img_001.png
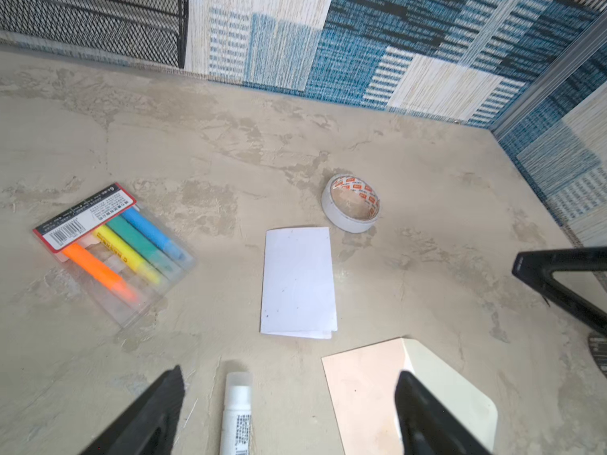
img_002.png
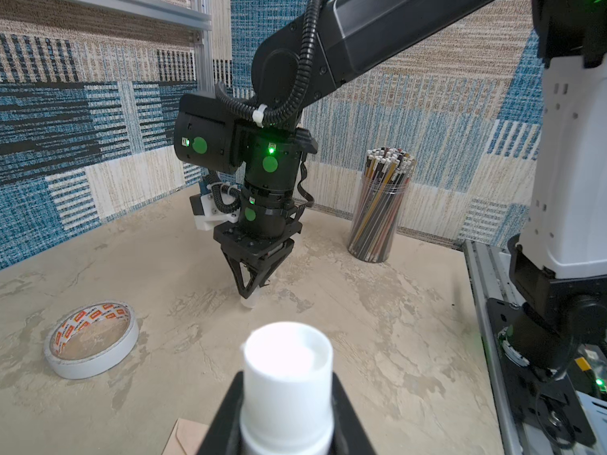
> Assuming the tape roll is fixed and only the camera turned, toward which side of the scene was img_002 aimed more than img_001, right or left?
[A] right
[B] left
[A]
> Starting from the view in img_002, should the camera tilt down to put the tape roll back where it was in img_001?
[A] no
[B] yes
[B]
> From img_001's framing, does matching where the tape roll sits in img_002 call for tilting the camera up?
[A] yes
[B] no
[A]
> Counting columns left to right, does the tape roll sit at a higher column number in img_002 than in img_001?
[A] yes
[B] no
[B]
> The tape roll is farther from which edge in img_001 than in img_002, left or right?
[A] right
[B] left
[B]
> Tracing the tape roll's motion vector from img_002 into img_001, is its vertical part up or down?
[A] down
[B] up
[B]
